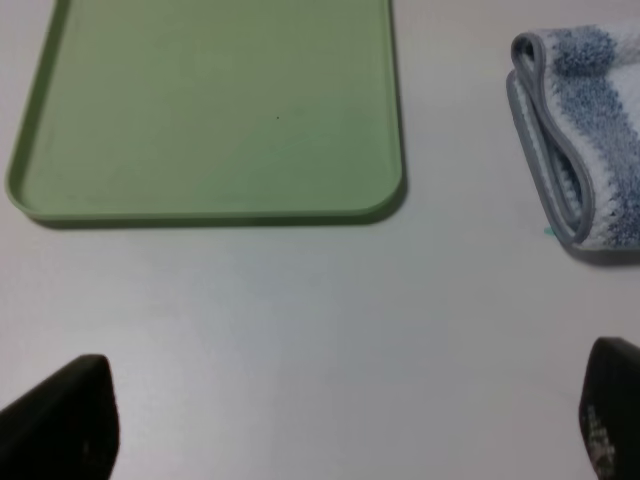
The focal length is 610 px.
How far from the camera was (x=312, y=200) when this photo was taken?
40.9 centimetres

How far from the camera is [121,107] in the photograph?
1.476 feet

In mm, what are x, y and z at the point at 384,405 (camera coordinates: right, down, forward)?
(36, 95, 344)

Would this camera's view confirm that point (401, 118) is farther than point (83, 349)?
Yes

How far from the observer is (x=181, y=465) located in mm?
331

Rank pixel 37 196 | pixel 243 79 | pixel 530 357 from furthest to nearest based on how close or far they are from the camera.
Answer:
pixel 243 79 → pixel 37 196 → pixel 530 357

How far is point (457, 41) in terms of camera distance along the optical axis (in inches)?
18.89

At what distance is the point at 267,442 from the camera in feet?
1.102

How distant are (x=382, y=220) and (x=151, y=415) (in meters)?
0.185

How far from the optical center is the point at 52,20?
482 millimetres

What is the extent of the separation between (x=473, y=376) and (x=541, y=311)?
60 millimetres

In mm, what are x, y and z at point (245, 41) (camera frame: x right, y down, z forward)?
(-59, -154, 480)

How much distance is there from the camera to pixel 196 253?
39.3 cm

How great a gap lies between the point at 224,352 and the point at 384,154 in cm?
17.4

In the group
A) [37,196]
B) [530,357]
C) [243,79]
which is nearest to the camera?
[530,357]

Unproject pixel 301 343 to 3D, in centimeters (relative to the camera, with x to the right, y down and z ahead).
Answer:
(-1.1, 6.4, 36.3)

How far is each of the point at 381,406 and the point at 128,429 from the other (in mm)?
141

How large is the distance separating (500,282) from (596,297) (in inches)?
2.25

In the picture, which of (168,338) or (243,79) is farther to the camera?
(243,79)

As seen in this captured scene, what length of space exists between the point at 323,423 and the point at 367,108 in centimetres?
22.7

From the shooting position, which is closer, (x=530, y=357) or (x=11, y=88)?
(x=530, y=357)

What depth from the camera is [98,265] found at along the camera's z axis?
15.38 inches

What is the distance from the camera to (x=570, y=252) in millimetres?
389
